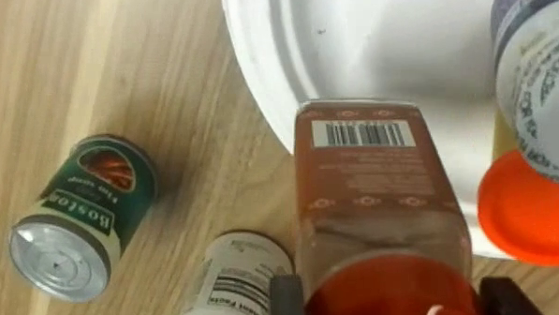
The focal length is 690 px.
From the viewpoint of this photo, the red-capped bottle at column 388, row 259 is 15.4 centimetres away.
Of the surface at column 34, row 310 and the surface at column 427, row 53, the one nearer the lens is the surface at column 427, row 53.
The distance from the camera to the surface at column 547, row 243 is 23.3 centimetres.
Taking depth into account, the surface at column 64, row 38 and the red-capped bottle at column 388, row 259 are 19.7 centimetres apart.
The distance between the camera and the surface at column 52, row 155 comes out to 33.5 centimetres.
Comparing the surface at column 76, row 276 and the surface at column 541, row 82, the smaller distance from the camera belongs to the surface at column 541, row 82.
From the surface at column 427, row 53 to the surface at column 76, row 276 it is 16.7 centimetres.
